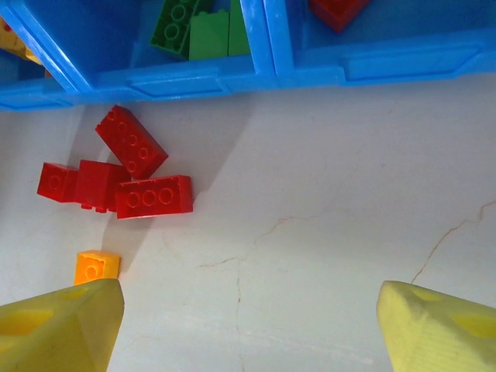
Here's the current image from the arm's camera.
After mirroring the image top-to-bottom, is the small red studded plastic brick at pixel (x=126, y=137) on the right or left side?
A: left B: right
Answer:
A
Taking rightward in the camera view as positive, is the sideways position of the small orange brick at pixel (x=95, y=265) minus that of the gripper negative or positive?
A: negative B: positive
Answer:
A
In a vertically flipped version of this photo, is the small red studded plastic brick at pixel (x=126, y=137) on the right or left?
A: left B: right
Answer:
A
